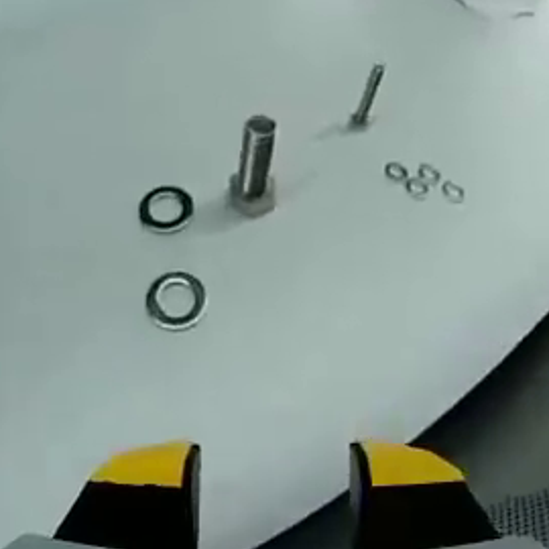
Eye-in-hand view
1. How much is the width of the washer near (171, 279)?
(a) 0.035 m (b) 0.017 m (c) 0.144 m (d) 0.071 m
a
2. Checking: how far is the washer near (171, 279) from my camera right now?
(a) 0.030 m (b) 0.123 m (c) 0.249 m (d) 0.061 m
c
